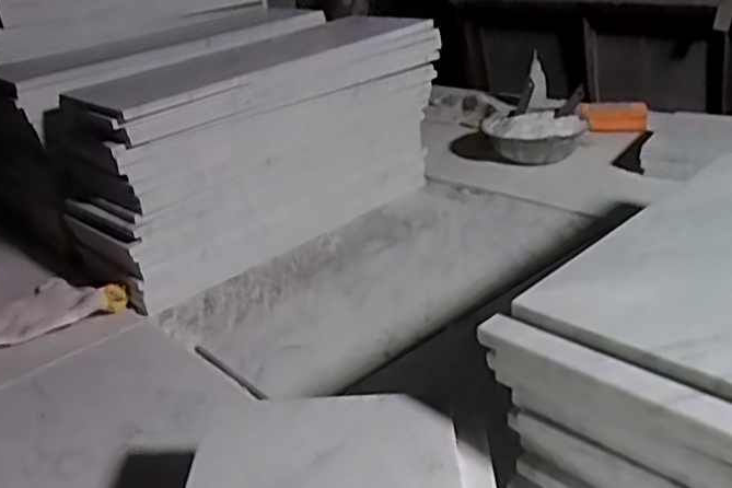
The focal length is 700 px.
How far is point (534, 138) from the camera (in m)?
1.04
